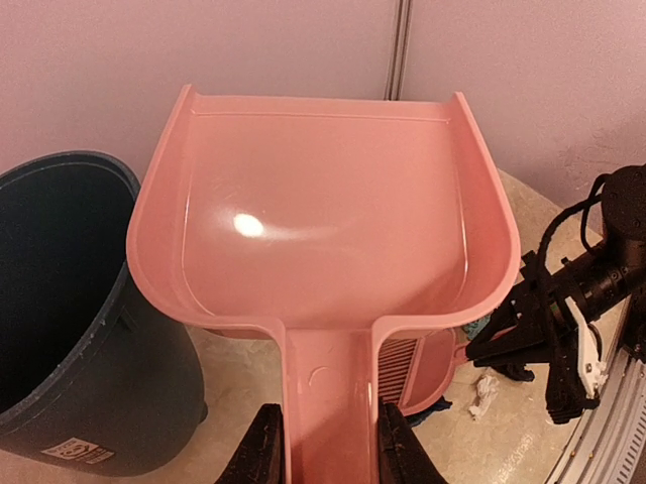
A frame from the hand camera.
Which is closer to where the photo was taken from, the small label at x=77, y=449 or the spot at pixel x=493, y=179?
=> spot at pixel x=493, y=179
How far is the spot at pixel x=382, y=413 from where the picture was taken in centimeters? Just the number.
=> 8.1
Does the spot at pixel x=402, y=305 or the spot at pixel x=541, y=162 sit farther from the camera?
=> spot at pixel x=541, y=162
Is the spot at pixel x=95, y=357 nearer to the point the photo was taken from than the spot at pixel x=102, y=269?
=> yes
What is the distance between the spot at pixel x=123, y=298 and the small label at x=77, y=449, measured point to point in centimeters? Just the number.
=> 11.9
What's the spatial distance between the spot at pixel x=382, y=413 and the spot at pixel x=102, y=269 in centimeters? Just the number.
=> 34.8
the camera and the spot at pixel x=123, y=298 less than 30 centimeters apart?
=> yes
